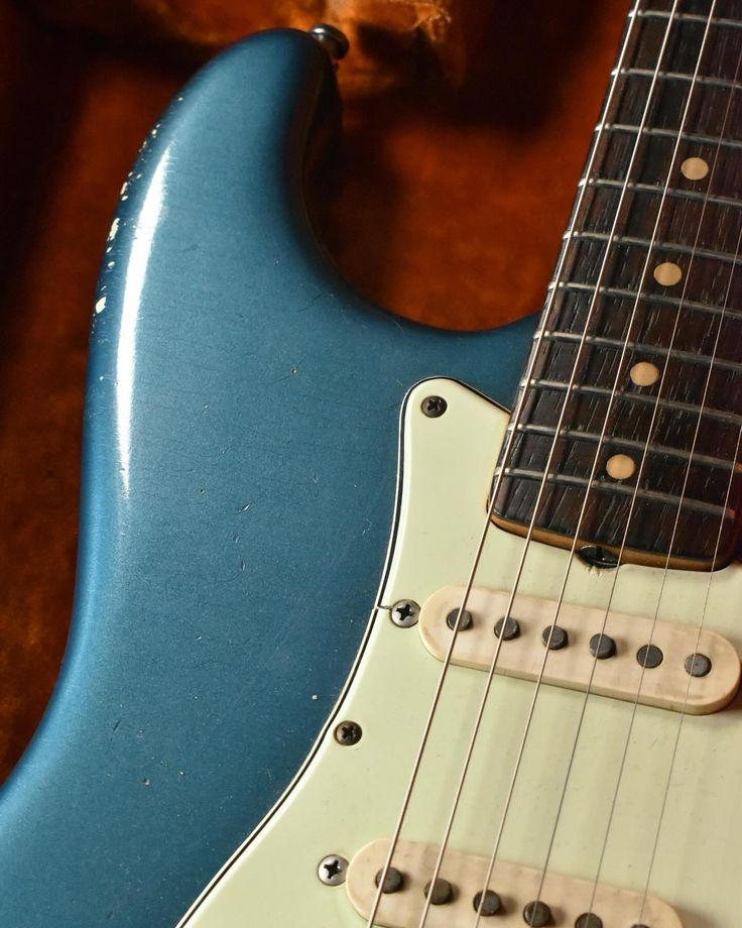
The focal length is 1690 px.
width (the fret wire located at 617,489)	0.1 inches.
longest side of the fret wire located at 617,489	2.2 inches.
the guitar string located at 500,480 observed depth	15.7 inches.
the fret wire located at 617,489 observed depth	15.6 inches.
